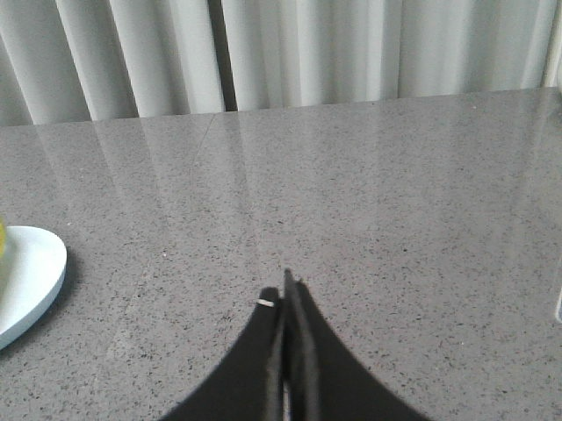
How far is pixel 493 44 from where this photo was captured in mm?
710

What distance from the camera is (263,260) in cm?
39.1

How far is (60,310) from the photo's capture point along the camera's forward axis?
358mm

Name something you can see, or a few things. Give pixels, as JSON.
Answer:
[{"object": "corn", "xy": [3, 238]}]

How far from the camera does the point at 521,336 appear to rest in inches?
11.72

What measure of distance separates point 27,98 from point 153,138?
0.861 feet

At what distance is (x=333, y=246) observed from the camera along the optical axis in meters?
0.40

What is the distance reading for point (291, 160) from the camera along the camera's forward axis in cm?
56.9

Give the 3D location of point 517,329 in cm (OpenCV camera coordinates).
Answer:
(16.6, 9.0, 30.3)

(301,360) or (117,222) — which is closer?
(301,360)

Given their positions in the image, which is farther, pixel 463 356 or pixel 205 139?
pixel 205 139

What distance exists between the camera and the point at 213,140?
64.8 centimetres

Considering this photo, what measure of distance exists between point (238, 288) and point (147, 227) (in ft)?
0.48

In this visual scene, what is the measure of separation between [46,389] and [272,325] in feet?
0.89

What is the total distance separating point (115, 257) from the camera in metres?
0.41

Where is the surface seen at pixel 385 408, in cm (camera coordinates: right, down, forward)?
(1.5, 3.0, 6.3)

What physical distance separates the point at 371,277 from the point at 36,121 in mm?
685

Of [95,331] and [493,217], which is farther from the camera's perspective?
[493,217]
